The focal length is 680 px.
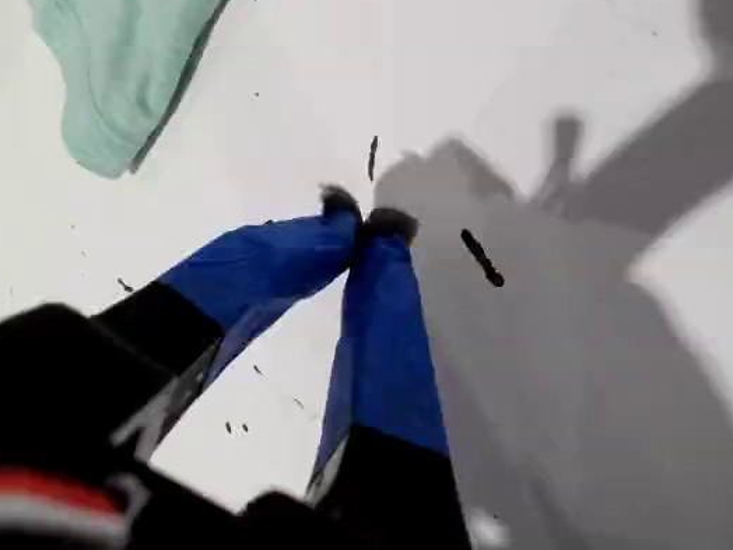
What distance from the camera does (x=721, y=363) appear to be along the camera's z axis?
0.13m

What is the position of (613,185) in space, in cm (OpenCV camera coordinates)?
(4.8, -1.7, 13.5)

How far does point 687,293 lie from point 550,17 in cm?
5.9

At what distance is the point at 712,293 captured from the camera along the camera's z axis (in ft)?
0.42

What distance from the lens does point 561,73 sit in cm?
13.5

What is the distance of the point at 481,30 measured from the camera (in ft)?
0.47

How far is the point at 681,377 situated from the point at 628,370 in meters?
0.01

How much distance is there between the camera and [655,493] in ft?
0.48

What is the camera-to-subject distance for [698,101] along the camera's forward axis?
0.12 metres

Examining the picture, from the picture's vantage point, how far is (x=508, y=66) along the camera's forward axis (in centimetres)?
14.1

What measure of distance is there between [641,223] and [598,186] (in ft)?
0.04

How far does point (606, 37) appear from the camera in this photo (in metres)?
0.13

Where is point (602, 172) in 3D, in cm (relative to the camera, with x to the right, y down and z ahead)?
(4.6, -2.0, 13.5)

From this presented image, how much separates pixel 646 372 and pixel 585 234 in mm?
31

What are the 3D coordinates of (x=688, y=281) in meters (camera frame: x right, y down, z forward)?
(0.060, 0.001, 0.131)

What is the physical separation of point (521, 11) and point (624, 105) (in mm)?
28

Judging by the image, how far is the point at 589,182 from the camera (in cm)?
13.7

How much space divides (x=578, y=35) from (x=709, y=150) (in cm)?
3.2
